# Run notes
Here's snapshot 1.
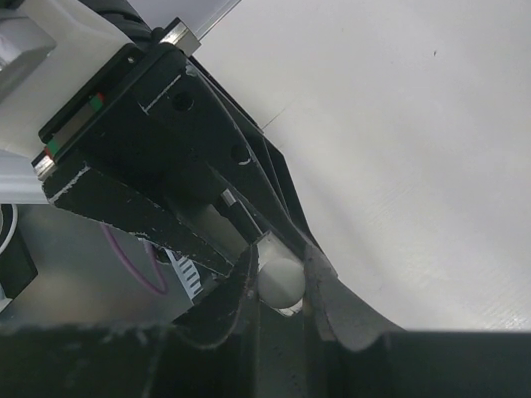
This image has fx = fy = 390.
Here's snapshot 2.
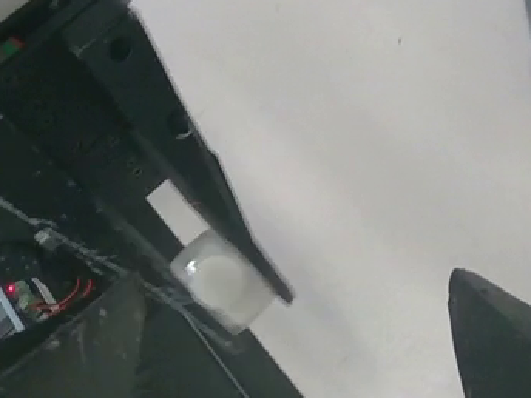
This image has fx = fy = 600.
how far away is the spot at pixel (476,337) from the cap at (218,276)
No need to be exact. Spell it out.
eleven centimetres

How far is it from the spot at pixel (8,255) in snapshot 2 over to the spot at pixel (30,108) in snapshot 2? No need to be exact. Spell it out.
twenty-nine centimetres

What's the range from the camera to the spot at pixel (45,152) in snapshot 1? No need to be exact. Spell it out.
fifteen centimetres

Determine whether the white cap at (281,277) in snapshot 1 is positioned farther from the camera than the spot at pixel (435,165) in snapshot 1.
no

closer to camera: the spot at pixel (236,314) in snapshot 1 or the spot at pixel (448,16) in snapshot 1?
the spot at pixel (236,314) in snapshot 1

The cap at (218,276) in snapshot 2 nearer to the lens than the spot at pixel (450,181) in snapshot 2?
yes

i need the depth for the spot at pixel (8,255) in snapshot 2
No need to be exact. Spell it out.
forty-five centimetres

